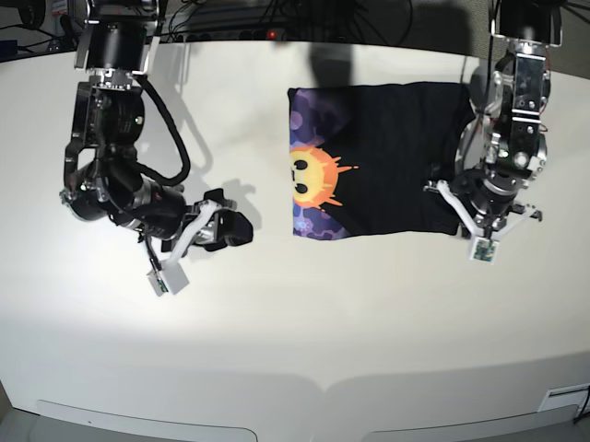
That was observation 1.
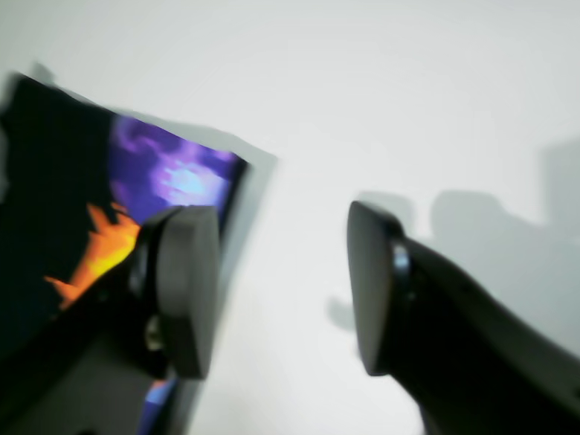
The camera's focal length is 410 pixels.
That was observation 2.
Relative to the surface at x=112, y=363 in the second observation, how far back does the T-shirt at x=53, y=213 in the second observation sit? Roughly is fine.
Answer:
24 centimeters
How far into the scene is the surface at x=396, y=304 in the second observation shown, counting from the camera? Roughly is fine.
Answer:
8 centimeters
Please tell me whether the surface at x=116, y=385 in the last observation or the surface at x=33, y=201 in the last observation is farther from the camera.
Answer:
the surface at x=33, y=201 in the last observation
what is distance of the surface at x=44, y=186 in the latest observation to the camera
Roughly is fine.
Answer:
31 centimeters
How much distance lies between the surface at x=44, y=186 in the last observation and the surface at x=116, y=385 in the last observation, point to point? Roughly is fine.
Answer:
30 centimeters
